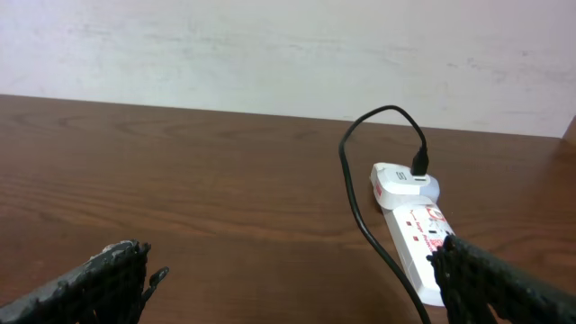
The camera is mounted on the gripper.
Where does the white adapter at x=407, y=193 sit, left or right, with respect to the gripper? Answer: Right.
Compute the distance along the gripper's forward axis from the finger tips to the white adapter at x=407, y=193. Answer: 0.213m.
